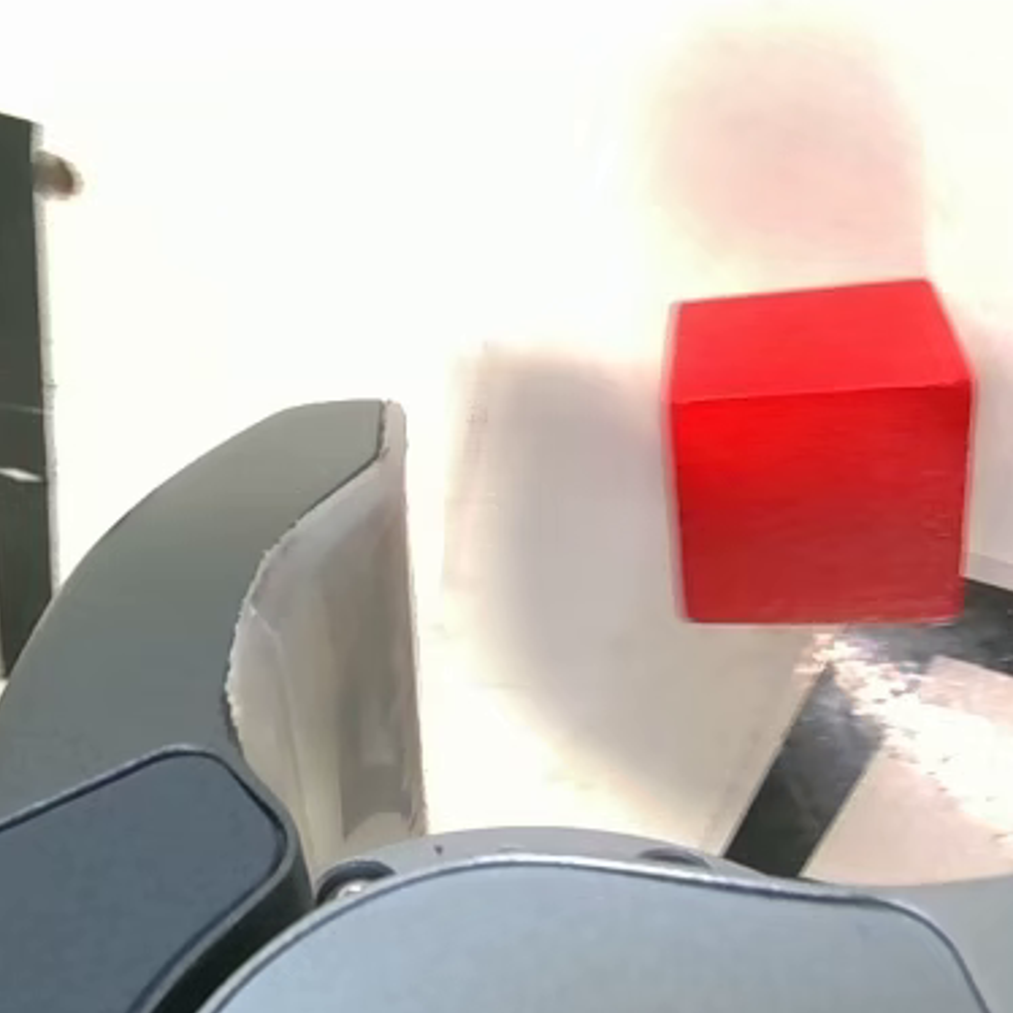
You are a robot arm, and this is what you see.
What gripper opening do I need for the red cube seen at (819, 407) (inches)? -> 1.6 inches.
